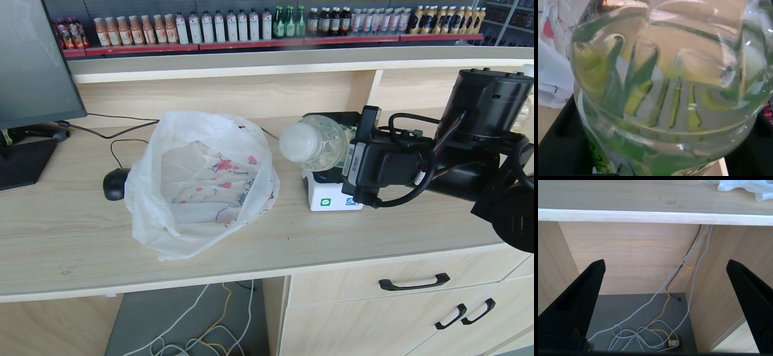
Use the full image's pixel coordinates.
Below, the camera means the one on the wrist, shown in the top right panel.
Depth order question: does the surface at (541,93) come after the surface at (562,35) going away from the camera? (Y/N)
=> N
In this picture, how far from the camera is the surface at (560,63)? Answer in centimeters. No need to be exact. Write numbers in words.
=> twenty-two centimetres
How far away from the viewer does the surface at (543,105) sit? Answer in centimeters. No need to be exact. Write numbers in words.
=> twenty-four centimetres
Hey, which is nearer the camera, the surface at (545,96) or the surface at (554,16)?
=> the surface at (545,96)
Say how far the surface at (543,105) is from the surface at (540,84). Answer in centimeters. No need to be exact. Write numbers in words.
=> four centimetres
